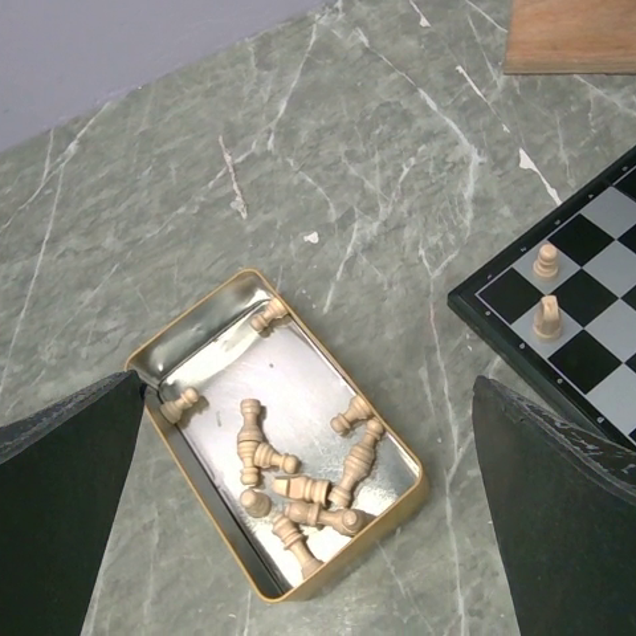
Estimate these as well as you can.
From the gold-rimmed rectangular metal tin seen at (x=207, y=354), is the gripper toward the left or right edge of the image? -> Right
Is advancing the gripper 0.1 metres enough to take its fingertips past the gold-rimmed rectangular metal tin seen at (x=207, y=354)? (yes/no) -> No
